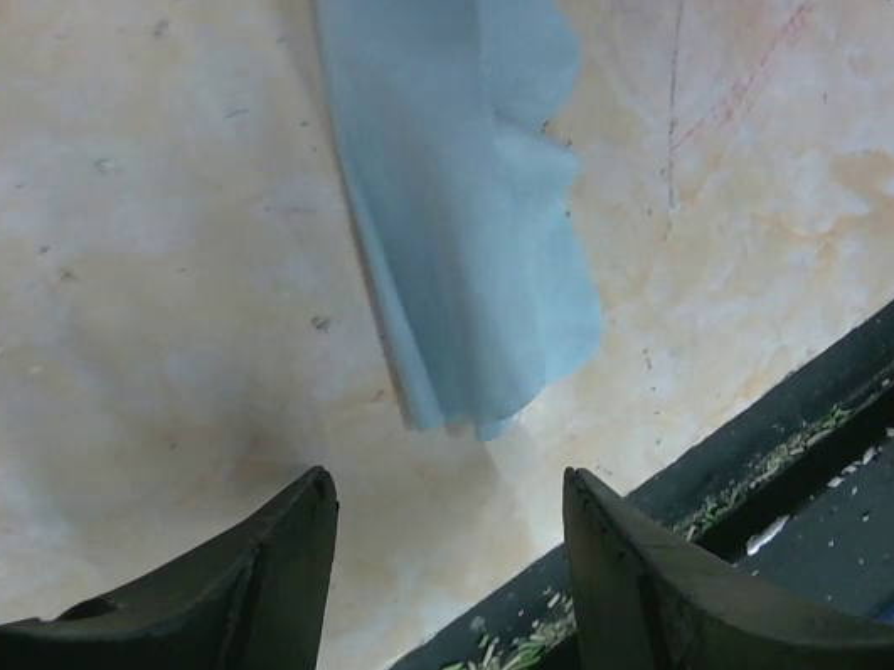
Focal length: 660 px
Would the gripper still be short of the cloth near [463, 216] after advancing 90 mm in the direction it points? Return JSON.

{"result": false}

